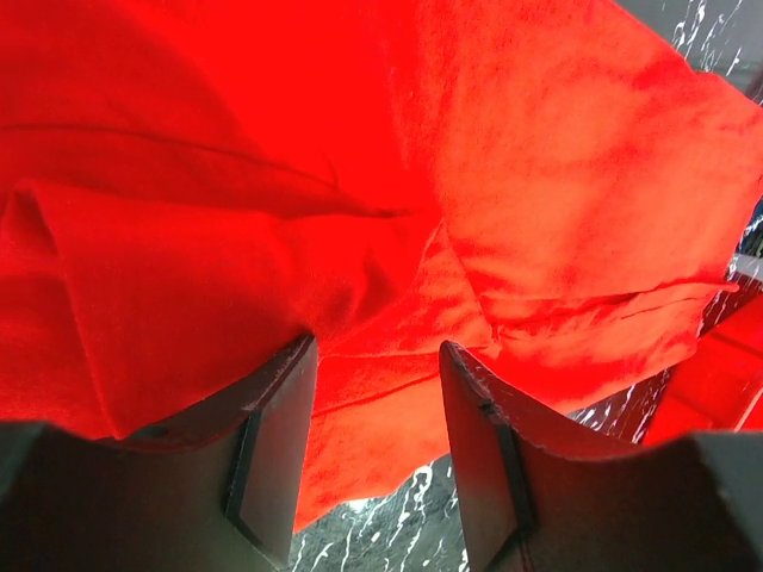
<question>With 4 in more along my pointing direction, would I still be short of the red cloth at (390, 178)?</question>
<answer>no</answer>
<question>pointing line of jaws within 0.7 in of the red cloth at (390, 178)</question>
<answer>no</answer>
